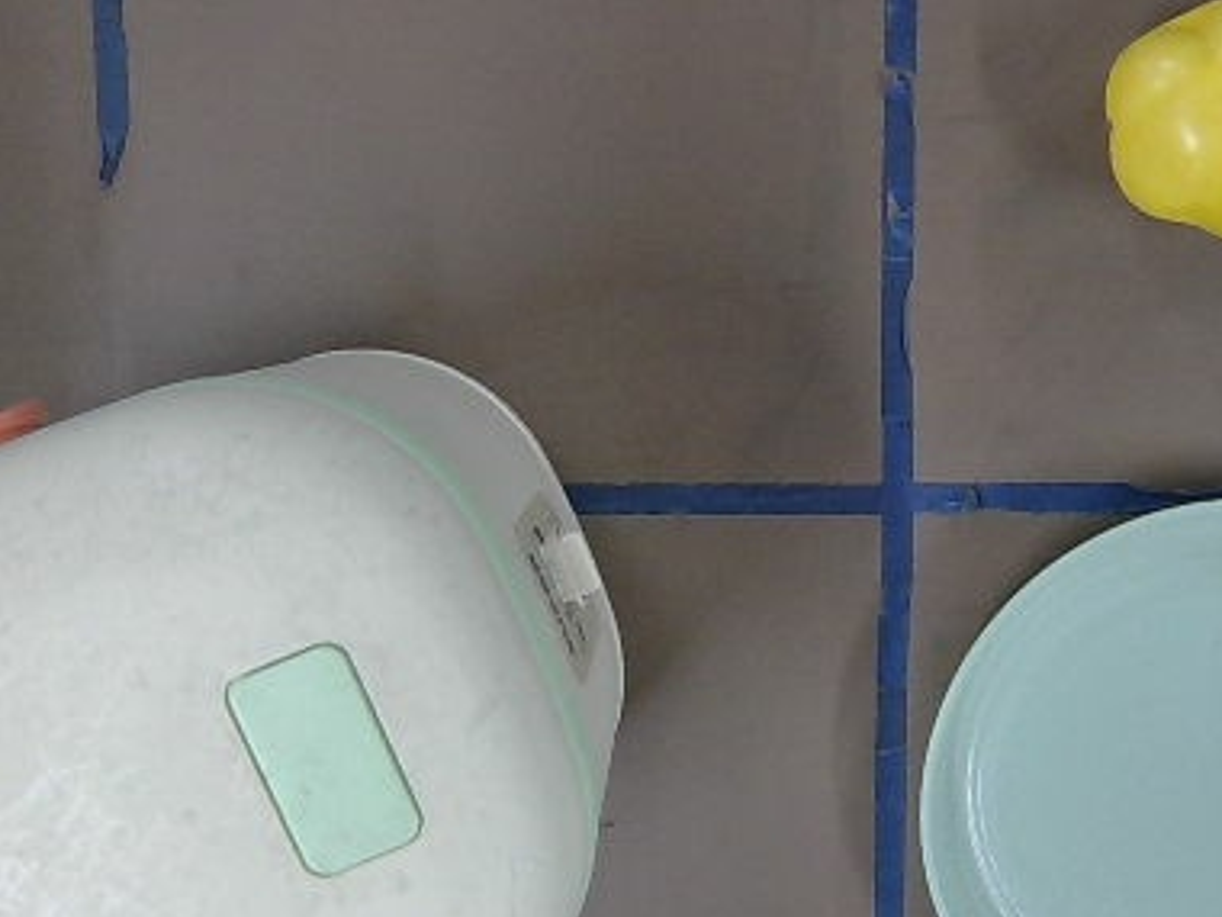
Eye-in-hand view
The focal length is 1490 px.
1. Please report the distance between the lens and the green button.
The range from the camera to the green button is 298 millimeters.
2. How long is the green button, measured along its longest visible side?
The actual length of the green button is close to 44 millimeters.
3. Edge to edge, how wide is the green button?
Measured across, the green button comes to 26 millimeters.
